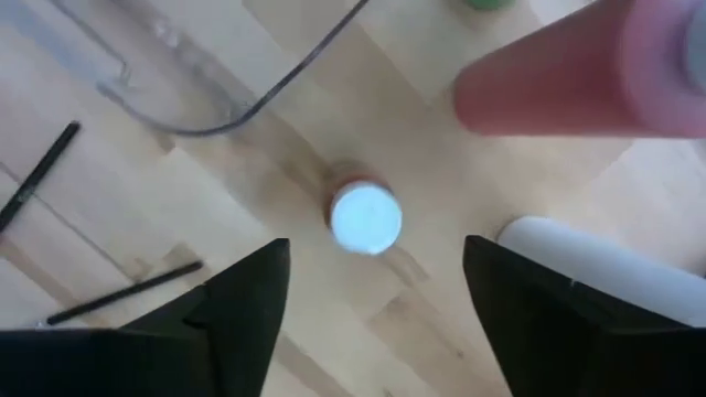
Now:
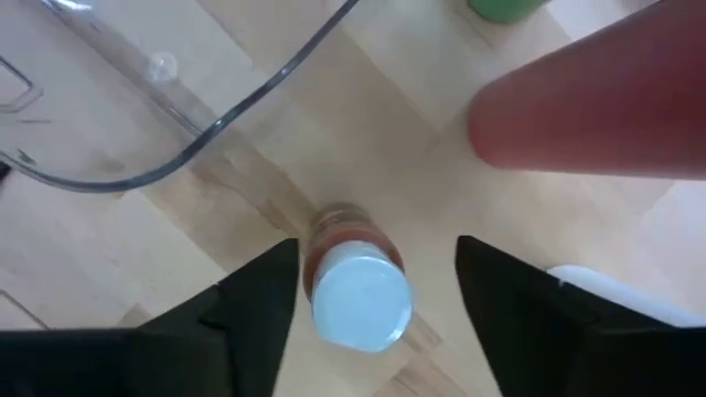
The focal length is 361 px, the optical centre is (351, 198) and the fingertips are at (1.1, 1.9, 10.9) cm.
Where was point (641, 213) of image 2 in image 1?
[598, 173]
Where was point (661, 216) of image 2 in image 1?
[614, 176]
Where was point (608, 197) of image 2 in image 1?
[570, 160]
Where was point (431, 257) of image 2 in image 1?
[423, 206]
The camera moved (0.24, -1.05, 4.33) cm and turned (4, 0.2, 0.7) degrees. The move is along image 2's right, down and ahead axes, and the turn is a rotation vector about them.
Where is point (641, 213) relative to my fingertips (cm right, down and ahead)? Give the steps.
Match in image 1: (598, 173)
Lens distortion: small
With the camera's turn undone = (598, 173) rotated by (-4, -0.2, -0.7) degrees = (595, 195)
Parallax in x = 595 - 641 = -46 px
Pixels from centre = 595 - 351 = 244 px
Depth = (focal length · move right - pixels from centre · move ahead) / parallax = (361 · 0.24 - 244 · 4.33) / (-46) = (86.64 - 1056.52) / (-46) = -969.88 / (-46) = 21.1 cm
Right of the camera ≈ 17.2 cm
Down from the camera ≈ 0.9 cm
From the fingertips = (right, down, depth) - fingertips = (17.2, 0.9, 21.1) - (1.1, 1.9, 10.9) = (16.1, -1.0, 10.2) cm
Is that point where the fingertips would close? no
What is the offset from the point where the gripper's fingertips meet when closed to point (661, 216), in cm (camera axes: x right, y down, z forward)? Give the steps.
Match in image 1: (614, 176)
Lens distortion: small
With the camera's turn undone = (614, 176) rotated by (-4, -0.2, -0.7) degrees = (611, 198)
Parallax in x = 611 - 661 = -50 px
Pixels from centre = 611 - 351 = 260 px
Depth = (focal length · move right - pixels from centre · move ahead) / parallax = (361 · 0.24 - 260 · 4.33) / (-50) = (86.64 - 1125.8) / (-50) = -1039.16 / (-50) = 20.8 cm
Right of the camera ≈ 18.1 cm
Down from the camera ≈ 1.1 cm
From the fingertips = (right, down, depth) - fingertips = (18.1, 1.1, 20.8) - (1.1, 1.9, 10.9) = (17.0, -0.8, 9.9) cm
Is that point where the fingertips would close? no
